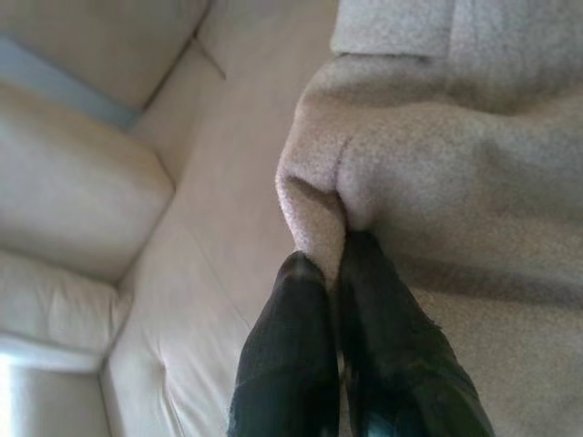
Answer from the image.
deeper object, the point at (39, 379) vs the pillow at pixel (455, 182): point at (39, 379)
